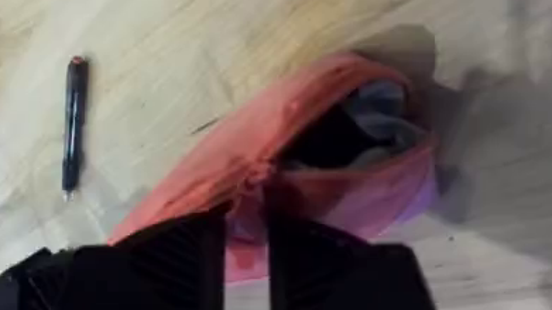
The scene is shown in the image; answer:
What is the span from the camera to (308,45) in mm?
254

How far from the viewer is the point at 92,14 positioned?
35.0 centimetres

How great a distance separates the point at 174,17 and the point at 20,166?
0.297m

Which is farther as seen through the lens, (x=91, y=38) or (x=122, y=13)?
(x=91, y=38)

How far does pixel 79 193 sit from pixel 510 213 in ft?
1.146

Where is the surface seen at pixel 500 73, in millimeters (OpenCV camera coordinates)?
(85, -31, 206)

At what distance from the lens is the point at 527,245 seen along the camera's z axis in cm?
22.0

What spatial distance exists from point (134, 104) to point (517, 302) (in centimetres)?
25.7

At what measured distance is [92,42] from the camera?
0.361 meters

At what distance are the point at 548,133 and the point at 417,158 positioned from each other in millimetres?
48

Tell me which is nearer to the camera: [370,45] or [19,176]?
[370,45]

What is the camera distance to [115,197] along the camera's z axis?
40.9 cm

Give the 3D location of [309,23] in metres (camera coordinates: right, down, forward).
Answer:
(0.016, -0.062, 0.249)

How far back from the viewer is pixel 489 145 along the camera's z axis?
21.7 centimetres

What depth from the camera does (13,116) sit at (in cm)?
47.5

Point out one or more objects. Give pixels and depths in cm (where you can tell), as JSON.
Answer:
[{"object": "pen", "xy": [74, 121], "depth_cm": 39.6}, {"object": "bag", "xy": [346, 162]}]

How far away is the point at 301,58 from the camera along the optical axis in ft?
0.847

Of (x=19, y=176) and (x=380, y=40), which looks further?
(x=19, y=176)
